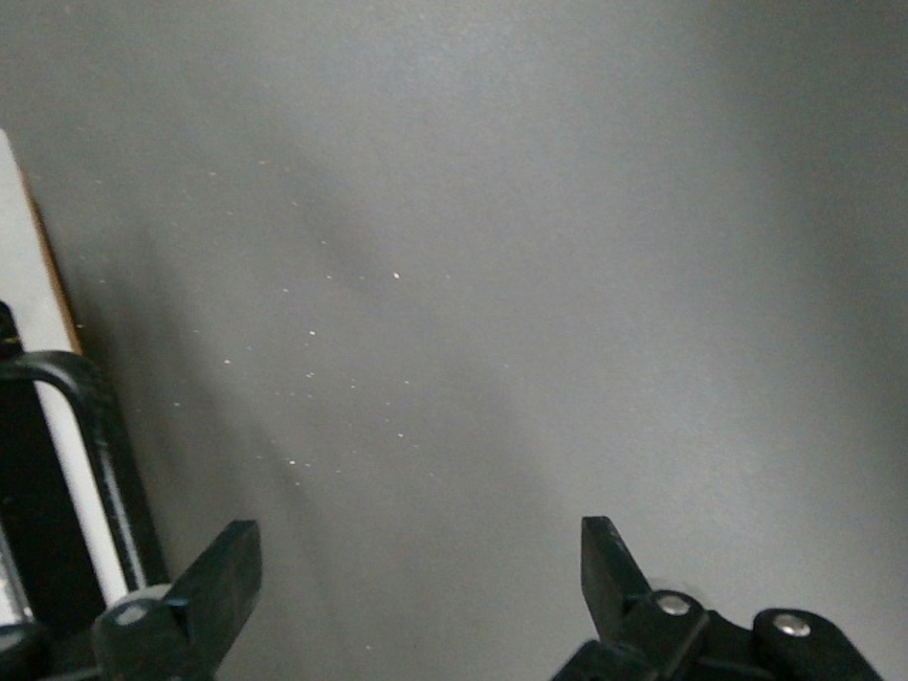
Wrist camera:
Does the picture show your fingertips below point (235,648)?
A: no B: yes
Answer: A
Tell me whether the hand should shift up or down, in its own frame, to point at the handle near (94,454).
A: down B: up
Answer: B
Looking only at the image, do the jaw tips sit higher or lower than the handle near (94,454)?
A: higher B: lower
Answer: B
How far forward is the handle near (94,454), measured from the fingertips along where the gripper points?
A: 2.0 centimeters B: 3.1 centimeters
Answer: B
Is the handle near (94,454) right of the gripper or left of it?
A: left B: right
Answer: A
